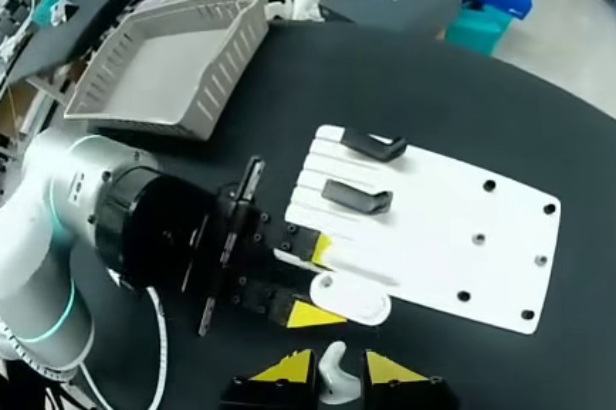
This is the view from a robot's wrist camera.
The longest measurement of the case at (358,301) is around 4.9 cm.
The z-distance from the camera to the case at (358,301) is 17.6 cm.
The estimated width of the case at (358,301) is 2.6 cm.
